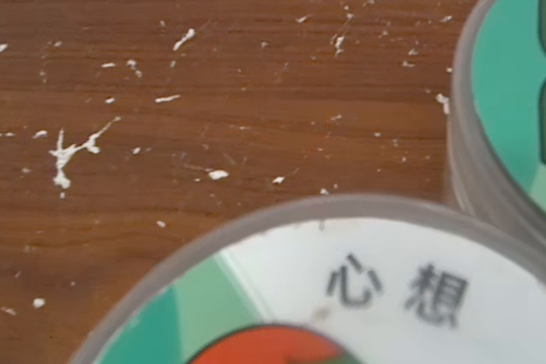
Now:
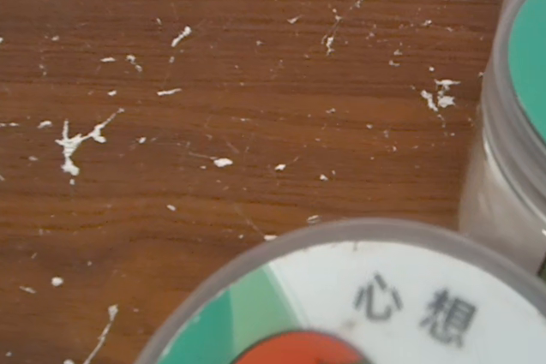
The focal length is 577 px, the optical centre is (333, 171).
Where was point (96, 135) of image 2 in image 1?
[90, 146]
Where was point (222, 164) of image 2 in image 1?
[217, 176]
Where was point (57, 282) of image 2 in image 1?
[39, 303]
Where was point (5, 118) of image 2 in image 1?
[2, 128]
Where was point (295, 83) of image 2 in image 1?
[299, 87]
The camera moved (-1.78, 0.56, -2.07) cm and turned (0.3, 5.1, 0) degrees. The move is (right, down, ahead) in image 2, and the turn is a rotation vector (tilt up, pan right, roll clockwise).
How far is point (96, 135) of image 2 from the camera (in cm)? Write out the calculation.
Same point in image 1: (90, 146)
Lens distortion: small
With the camera's turn undone = (90, 146) rotated by (-0.3, -5.1, 0) degrees = (27, 148)
Shift in x = 27 - 96 = -69 px
Pixels from centre = 27 - 333 = -306 px
Depth = (focal length × move right - pixels from centre × move ahead) / shift = (577 × (-1.78) - (-306) × (-2.07)) / (-69) = (-1027.06 - 633.42) / (-69) = -1660.48 / (-69) = 24.1 cm
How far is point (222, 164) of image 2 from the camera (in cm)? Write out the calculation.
Same point in image 1: (217, 176)
Lens distortion: small
With the camera's turn undone = (217, 176) rotated by (-0.3, -5.1, 0) degrees = (162, 179)
Shift in x = 162 - 222 = -60 px
Pixels from centre = 162 - 333 = -171 px
Depth = (focal length × move right - pixels from centre × move ahead) / shift = (577 × (-1.78) - (-171) × (-2.07)) / (-60) = (-1027.06 - 353.97) / (-60) = -1381.03 / (-60) = 23.0 cm
